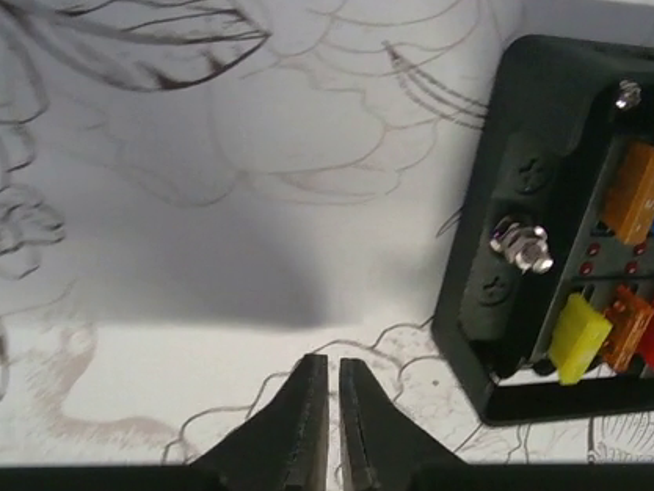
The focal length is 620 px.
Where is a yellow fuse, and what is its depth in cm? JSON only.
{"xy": [581, 331], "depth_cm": 13.9}
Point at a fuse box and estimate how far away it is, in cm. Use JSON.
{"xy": [595, 276], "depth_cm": 14.1}
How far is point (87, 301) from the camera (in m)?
0.140
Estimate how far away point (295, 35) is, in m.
0.119
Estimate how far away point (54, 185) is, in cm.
12.4
